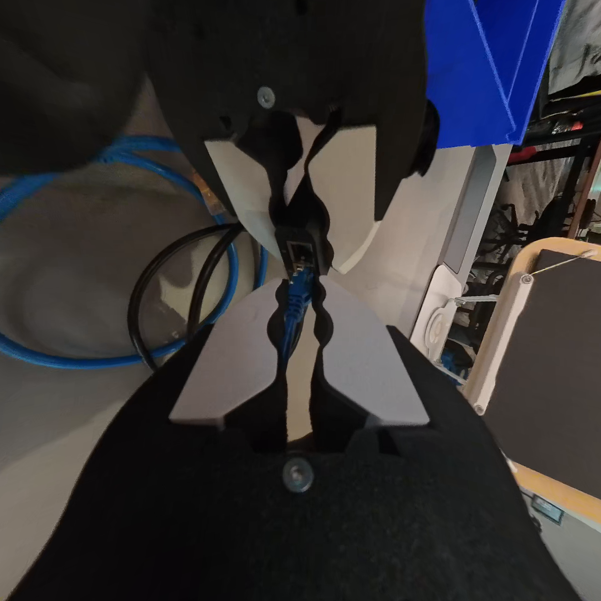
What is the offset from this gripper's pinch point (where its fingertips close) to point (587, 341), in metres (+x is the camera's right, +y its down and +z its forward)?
(0.373, 0.063, 0.184)

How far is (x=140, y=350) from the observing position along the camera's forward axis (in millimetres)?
173

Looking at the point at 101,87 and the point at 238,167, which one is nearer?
the point at 101,87

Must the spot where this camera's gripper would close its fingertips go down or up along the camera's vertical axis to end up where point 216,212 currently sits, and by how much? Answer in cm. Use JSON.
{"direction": "up", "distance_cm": 5.2}

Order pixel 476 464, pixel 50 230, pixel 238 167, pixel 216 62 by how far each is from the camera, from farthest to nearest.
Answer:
1. pixel 50 230
2. pixel 238 167
3. pixel 216 62
4. pixel 476 464

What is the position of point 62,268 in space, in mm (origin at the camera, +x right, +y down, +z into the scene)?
(-140, -19, 148)

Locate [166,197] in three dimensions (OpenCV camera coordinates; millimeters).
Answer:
(-92, -70, 173)

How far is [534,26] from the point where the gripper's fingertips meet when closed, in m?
0.446

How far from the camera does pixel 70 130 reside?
0.032 meters

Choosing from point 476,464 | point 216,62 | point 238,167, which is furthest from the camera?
point 238,167

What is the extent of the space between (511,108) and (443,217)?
0.527ft

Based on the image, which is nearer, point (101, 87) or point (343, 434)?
point (101, 87)

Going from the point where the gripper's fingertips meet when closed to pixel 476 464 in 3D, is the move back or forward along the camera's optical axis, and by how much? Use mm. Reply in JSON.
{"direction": "back", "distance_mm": 89}

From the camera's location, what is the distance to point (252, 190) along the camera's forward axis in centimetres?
11.8

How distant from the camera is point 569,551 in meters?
4.108

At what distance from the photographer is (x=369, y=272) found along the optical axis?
1.116 ft

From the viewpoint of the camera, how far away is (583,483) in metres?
0.318

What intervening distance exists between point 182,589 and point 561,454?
48.2 centimetres

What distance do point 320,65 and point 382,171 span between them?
39mm

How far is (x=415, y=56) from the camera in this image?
0.219 feet

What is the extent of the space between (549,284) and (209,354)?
0.451m

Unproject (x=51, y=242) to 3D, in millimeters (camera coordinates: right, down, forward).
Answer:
(-141, -33, 142)

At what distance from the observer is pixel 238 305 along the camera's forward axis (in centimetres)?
10.4

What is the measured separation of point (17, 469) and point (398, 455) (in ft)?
0.750

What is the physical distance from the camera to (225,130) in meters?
0.097

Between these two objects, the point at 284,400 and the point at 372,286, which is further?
the point at 372,286

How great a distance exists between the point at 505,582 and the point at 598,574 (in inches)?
289.49
